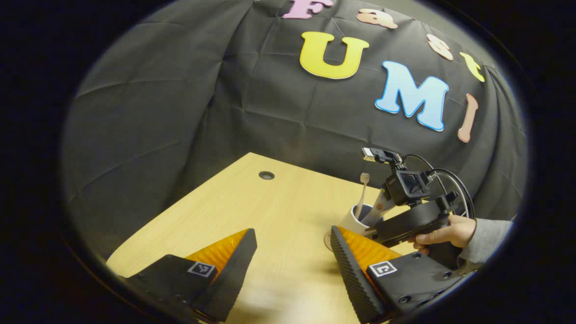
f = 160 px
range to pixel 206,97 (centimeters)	79.8
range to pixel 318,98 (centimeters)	72.0
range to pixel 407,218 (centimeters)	16.9
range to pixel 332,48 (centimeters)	60.6
